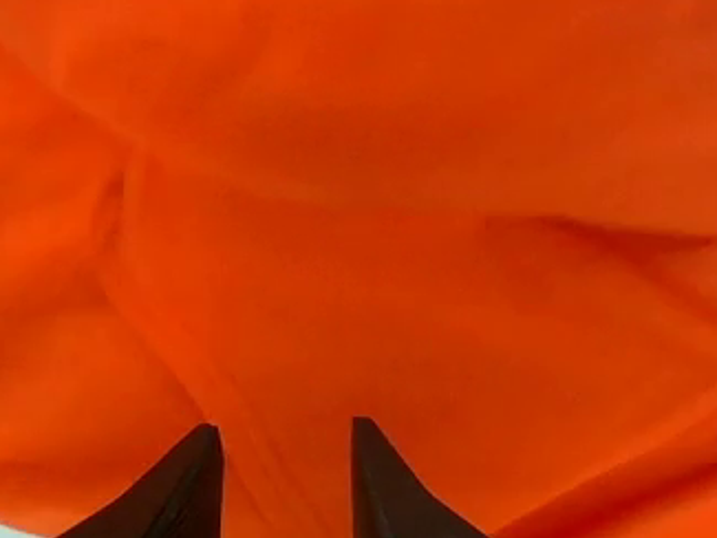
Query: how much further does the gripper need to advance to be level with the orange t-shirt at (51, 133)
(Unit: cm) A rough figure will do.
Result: Approx. 15 centimeters.
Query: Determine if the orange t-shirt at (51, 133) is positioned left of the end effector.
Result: yes
